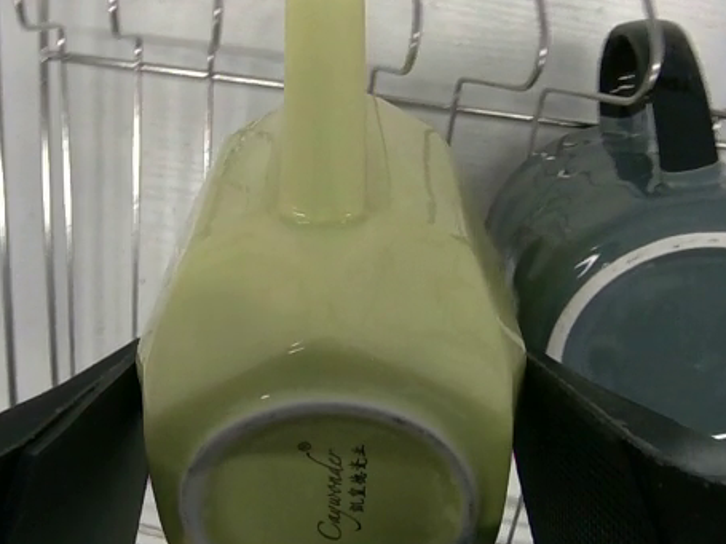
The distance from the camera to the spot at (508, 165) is 257 millimetres.
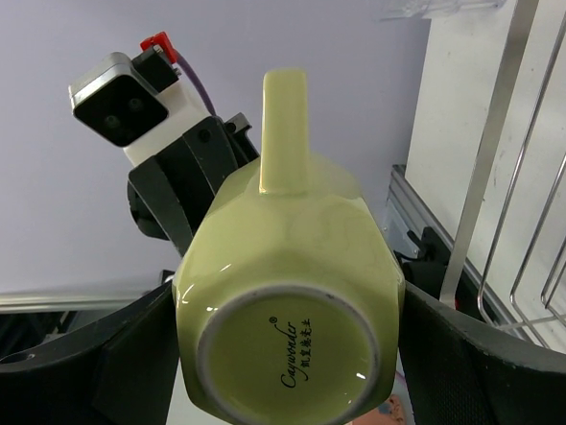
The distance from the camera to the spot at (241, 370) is 94 millimetres.
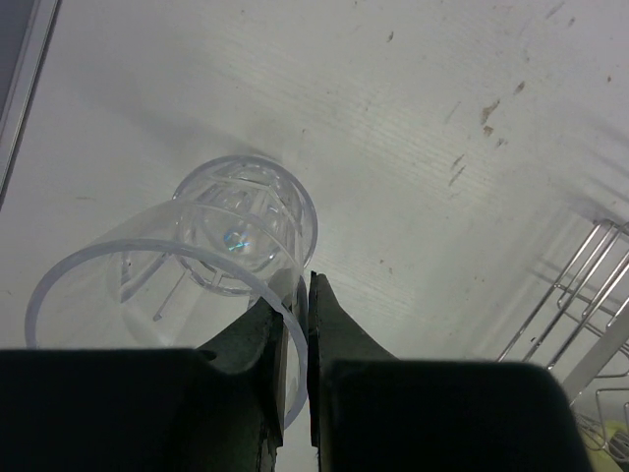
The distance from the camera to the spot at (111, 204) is 289 millimetres.
